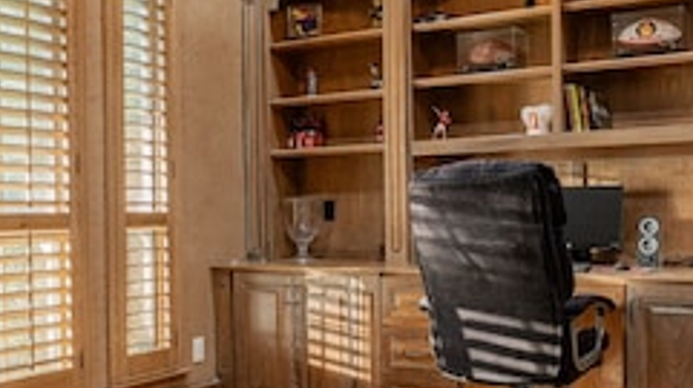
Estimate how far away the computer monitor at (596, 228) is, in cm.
384.0
